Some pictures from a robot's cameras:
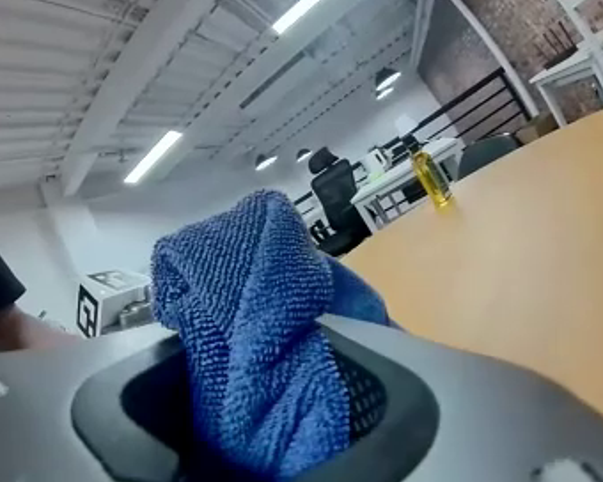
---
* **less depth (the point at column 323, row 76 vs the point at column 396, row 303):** The point at column 396, row 303
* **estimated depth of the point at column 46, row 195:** 2.6 m
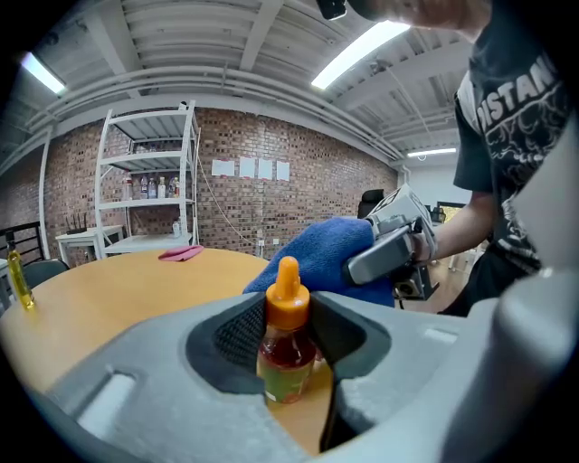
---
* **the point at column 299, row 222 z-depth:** 2.3 m
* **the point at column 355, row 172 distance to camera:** 2.8 m
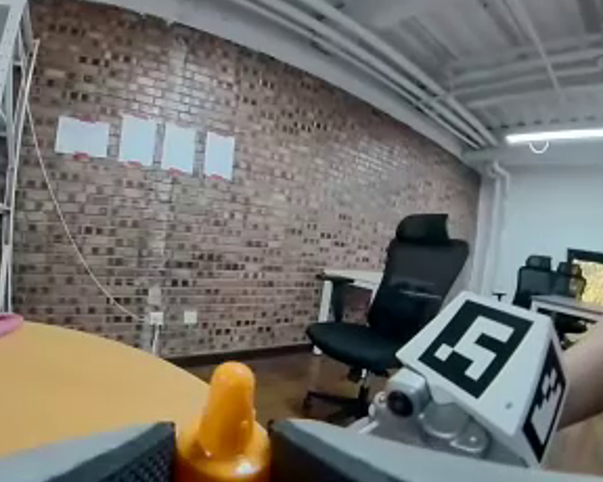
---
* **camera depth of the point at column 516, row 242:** 4.1 m
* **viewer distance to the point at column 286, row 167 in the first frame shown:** 5.4 m
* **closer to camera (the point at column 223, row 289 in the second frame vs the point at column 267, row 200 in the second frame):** The point at column 223, row 289 in the second frame
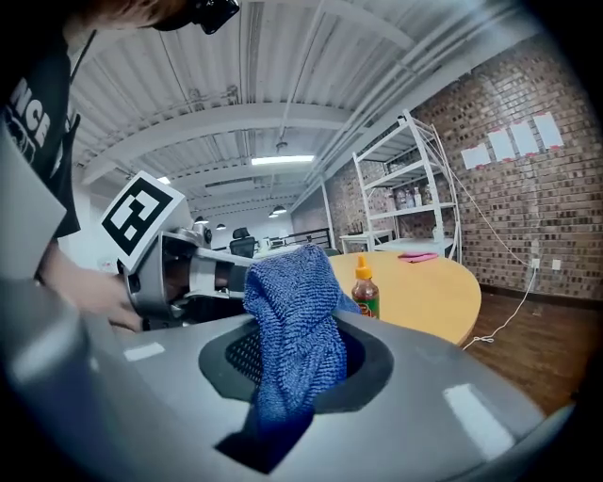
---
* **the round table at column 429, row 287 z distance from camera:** 0.3 m
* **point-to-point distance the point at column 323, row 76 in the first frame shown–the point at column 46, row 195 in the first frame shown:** 4.9 m
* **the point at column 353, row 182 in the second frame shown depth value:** 2.8 m
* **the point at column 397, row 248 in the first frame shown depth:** 0.6 m
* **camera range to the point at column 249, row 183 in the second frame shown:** 1.8 m
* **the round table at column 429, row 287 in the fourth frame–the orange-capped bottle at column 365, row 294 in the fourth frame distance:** 0.3 m
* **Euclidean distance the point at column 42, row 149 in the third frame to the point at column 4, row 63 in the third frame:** 0.7 m
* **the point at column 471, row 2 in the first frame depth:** 2.0 m
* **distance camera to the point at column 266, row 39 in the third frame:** 2.3 m
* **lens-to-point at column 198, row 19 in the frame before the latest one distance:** 1.9 m
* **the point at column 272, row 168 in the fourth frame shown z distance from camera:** 3.4 m
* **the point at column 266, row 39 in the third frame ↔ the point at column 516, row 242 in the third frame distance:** 3.9 m
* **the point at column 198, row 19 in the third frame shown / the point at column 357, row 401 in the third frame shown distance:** 2.7 m
